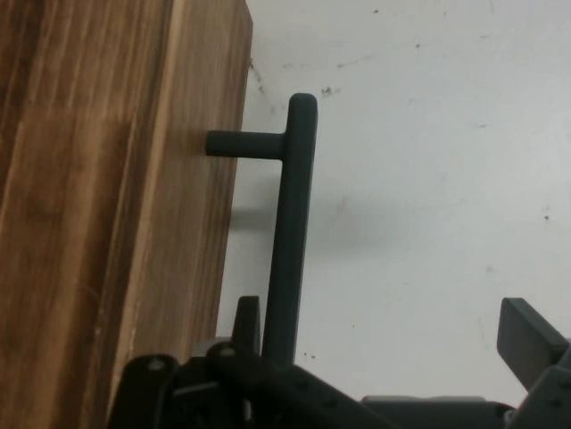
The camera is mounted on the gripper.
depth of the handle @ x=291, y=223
252 mm
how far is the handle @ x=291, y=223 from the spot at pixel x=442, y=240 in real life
101 mm
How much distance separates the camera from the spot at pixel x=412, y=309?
299 mm
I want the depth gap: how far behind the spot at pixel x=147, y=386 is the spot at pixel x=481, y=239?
189 mm
